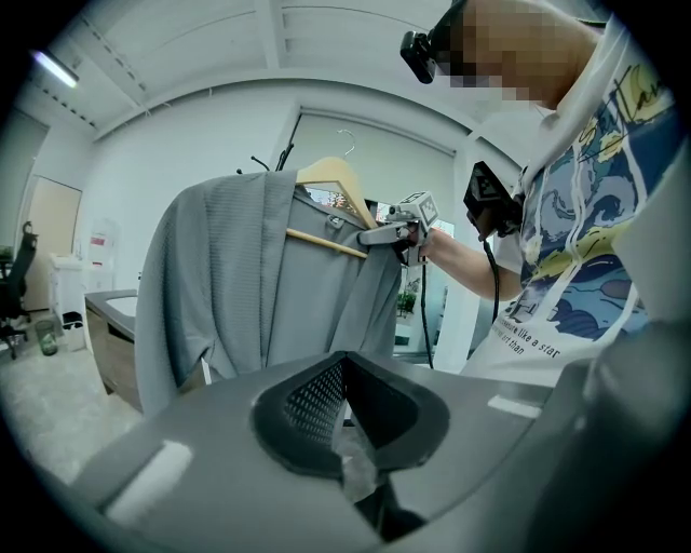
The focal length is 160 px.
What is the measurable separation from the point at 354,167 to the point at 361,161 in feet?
0.296

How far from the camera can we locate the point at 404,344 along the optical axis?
1.503 metres

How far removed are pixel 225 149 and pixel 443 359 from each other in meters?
2.423

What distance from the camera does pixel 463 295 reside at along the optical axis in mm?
1121

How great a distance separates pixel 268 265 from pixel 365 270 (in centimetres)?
17.6

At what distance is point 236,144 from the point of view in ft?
2.934

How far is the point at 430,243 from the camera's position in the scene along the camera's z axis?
35.6 cm

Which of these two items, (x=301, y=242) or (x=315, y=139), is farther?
(x=315, y=139)

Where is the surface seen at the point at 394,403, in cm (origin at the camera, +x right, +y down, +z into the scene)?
(2.2, 5.8, 6.1)

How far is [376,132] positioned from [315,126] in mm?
543

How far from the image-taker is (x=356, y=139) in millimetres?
1169

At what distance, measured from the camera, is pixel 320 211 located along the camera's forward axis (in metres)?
0.272

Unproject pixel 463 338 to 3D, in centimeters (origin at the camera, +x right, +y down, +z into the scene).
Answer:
(95.3, 52.0, 110.9)

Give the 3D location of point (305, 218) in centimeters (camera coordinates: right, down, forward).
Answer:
(-7.0, -9.5, 26.3)

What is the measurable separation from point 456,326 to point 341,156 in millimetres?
1659

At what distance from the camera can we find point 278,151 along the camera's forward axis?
0.985 m

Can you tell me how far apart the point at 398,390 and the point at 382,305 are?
0.954 feet

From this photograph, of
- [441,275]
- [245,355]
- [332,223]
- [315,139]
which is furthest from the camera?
[441,275]

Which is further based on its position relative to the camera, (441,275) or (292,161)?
(441,275)

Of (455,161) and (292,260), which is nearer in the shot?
(292,260)

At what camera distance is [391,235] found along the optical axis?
0.307 m

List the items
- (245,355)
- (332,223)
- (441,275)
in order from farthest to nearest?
(441,275) → (332,223) → (245,355)

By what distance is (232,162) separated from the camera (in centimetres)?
89.6
